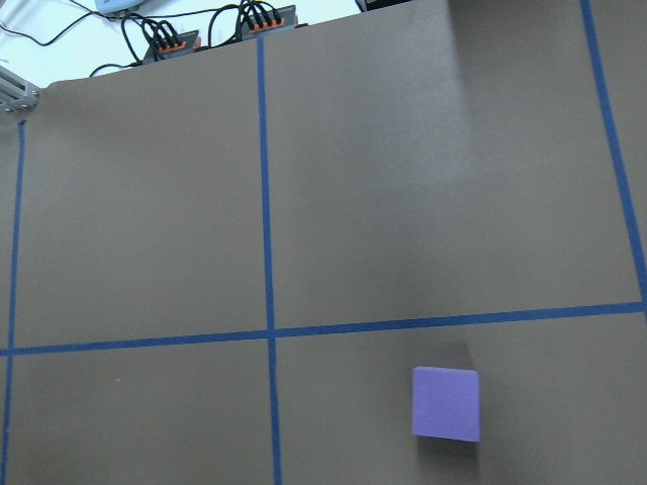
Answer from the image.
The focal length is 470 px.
What is the direct line distance between the spot at x=421, y=30 and the spot at x=34, y=384 in centimetres? Reply in plain English. Answer: 69.5cm or so.
What is the direct line distance between the spot at x=158, y=379 and the spot at x=601, y=196 in centimetres? Reply in plain English. Answer: 55.8cm or so.
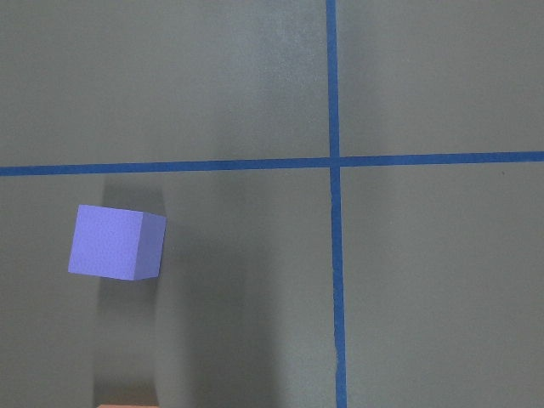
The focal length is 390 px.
What is the direct line distance between the spot at x=404, y=59 and the spot at x=373, y=212 in centimetres? Reply in plain English. Answer: 16.2cm or so.
What is the direct line distance between the spot at x=47, y=238 and the spot at x=386, y=21 in centimetres? Reply in plain English. Answer: 42.3cm or so.
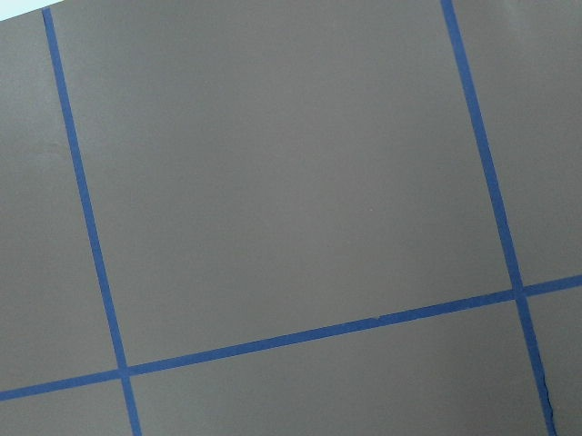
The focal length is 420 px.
What is the direct line distance between the spot at x=383, y=54 and the spot at x=274, y=116 in centimetres? Reply in plain English. Answer: 12.3cm or so.
What is the direct line distance between the spot at x=455, y=356 and the spot at x=436, y=150 in centimetres? Reply in plain English. Answer: 20.1cm or so.
